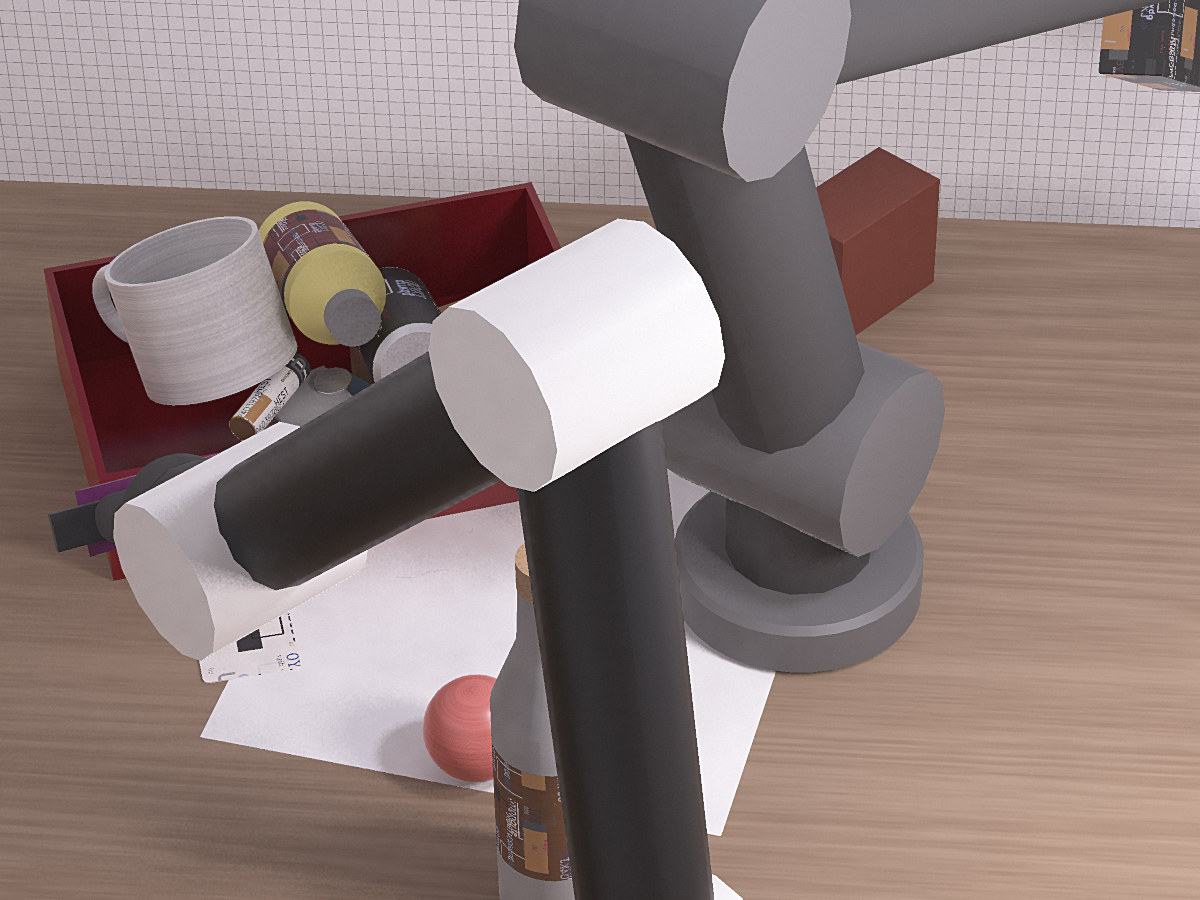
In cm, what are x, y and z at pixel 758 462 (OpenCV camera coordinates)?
(8.3, 0.7, 181.8)

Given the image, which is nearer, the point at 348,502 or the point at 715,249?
the point at 348,502

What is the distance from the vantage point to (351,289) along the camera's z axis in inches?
76.98

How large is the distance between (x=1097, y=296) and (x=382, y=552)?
0.49 meters

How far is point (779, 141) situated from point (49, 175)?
3.371ft

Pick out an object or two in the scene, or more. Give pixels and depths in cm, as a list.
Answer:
- ball [461, 728]: 179.2 cm
- coin [332, 381]: 200.1 cm

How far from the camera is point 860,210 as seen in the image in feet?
6.80

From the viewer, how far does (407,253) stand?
2.11m

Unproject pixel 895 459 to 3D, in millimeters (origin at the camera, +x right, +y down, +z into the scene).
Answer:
(157, 5, 1833)

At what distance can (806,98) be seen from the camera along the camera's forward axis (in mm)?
1582

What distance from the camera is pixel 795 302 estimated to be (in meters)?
1.70

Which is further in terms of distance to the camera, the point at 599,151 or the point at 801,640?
the point at 599,151

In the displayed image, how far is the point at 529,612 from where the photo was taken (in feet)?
5.34

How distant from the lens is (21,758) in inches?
72.74

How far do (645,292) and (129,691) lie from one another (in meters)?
0.67

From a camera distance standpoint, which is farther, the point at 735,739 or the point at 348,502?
the point at 735,739

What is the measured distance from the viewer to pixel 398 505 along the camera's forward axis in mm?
1411

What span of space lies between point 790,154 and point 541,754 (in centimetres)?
31.4
